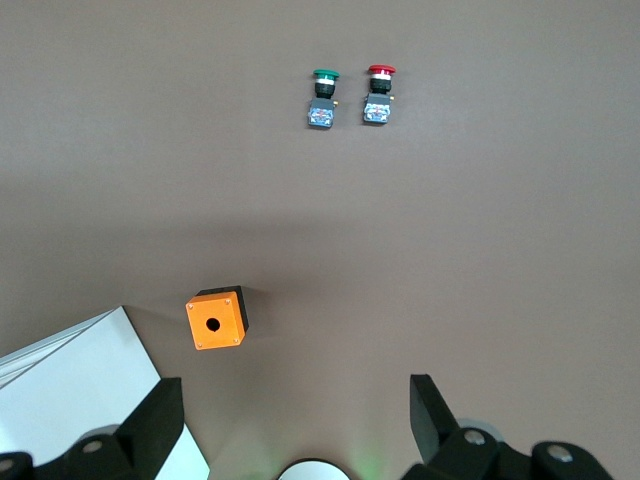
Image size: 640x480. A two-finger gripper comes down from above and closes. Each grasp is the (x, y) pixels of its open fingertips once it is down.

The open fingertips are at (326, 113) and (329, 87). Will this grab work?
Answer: No

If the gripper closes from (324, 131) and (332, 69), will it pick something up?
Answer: Yes

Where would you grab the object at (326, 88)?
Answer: [[306, 96], [343, 103]]

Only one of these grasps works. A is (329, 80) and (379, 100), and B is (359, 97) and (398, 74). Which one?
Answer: B

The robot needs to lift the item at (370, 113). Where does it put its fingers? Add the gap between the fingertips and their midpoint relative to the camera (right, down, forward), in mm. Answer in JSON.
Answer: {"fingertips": [[360, 93], [398, 99]], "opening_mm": 55, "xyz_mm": [84, -213, 566]}

